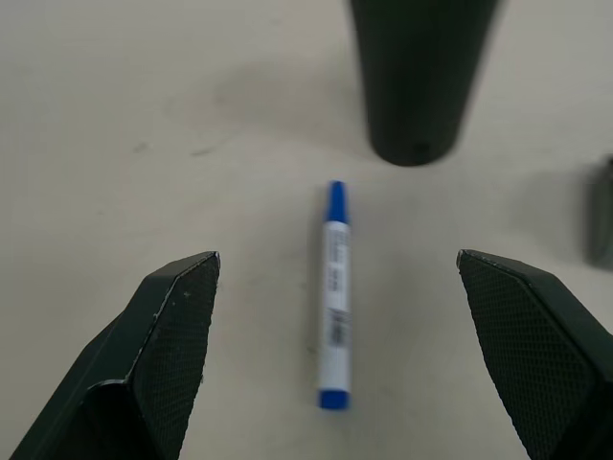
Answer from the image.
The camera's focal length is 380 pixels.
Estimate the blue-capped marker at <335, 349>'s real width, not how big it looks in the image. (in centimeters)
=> 1.3
